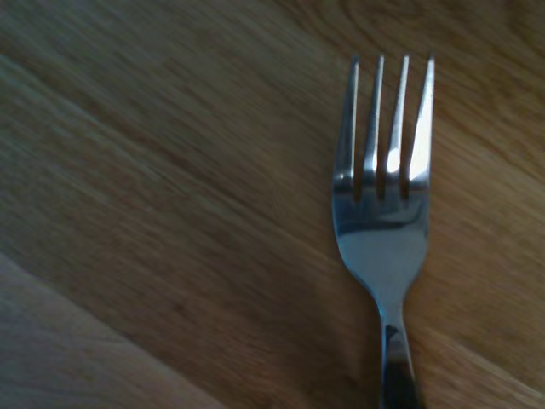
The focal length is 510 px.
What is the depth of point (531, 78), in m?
0.151
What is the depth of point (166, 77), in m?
0.151
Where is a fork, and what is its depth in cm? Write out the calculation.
Location: (381, 232)
Edge pixels: (334, 229), (426, 232)
Apparent span = √((426 - 334)² + (232 - 229)²) = 92 px
Physical span ≈ 2.6 cm
Distance = focal length · physical span / apparent span = 510 · 2.6 / 92 = 14.4 cm
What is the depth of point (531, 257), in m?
0.149
